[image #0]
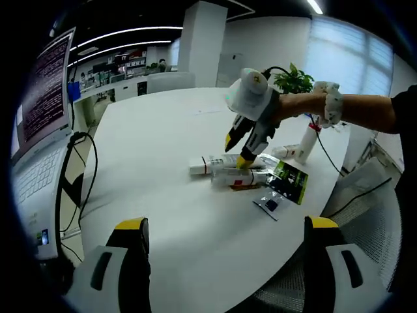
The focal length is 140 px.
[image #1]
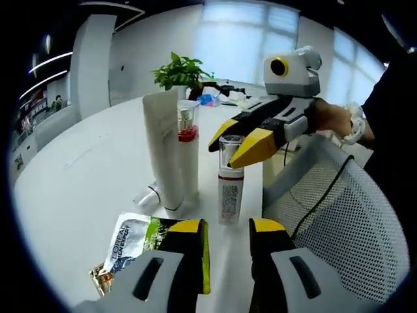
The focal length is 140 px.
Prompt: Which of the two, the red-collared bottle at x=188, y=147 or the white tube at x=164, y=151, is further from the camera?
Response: The red-collared bottle.

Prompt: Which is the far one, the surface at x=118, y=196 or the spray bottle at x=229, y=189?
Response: The surface at x=118, y=196.

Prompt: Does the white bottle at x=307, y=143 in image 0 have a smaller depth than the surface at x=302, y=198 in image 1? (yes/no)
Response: No.

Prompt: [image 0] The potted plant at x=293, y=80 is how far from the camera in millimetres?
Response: 850 millimetres.

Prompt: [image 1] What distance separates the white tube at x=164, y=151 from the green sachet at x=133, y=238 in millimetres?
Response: 150 millimetres.

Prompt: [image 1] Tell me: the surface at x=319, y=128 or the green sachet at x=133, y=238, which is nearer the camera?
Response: The green sachet at x=133, y=238.

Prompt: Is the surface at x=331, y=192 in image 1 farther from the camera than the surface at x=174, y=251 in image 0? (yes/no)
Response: No.

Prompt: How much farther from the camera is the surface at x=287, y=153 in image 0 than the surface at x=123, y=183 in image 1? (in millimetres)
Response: 136 millimetres.

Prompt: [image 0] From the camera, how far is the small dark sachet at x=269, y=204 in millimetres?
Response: 255 millimetres.

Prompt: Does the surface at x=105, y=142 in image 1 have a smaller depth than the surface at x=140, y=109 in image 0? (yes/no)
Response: Yes.

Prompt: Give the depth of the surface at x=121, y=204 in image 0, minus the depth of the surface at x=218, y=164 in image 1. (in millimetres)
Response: -135 millimetres.

